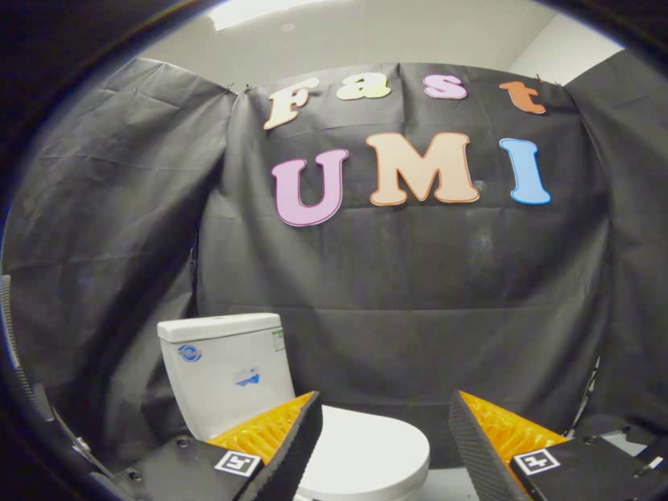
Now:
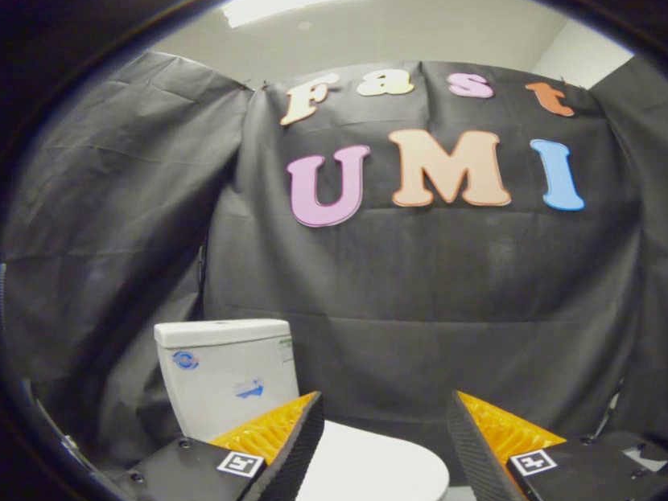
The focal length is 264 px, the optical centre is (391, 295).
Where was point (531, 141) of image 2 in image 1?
[500, 141]
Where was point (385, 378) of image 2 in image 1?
[369, 364]
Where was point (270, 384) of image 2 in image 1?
[265, 372]
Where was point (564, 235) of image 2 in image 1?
[531, 227]
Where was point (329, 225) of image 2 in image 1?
[312, 224]
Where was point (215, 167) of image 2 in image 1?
[202, 172]
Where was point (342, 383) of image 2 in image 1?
[330, 370]
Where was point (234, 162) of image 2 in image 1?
[220, 166]
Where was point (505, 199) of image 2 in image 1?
[474, 196]
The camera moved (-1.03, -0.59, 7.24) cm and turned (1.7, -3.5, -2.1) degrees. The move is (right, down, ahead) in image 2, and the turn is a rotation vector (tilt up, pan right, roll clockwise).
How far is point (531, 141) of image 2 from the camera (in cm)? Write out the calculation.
Same point in image 1: (500, 141)
Lens distortion: too large to triangulate
Depth: about 64.0 cm
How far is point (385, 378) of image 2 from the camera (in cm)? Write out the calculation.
Same point in image 1: (369, 364)
Lens distortion: too large to triangulate
Depth: about 77.3 cm
